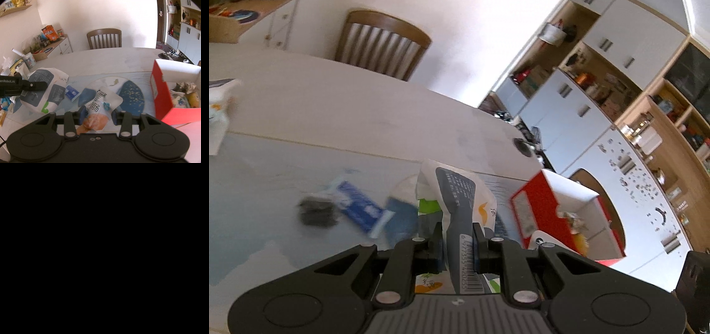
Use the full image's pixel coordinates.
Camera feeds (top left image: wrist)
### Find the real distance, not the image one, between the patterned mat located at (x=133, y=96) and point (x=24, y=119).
48.7 cm

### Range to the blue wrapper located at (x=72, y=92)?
37.0 cm

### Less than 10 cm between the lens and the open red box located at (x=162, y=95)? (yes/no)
No

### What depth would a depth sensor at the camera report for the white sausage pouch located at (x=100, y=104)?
13.2 cm

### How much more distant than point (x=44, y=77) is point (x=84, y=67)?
33.9 cm

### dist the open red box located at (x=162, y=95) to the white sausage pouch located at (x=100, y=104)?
20.2 cm

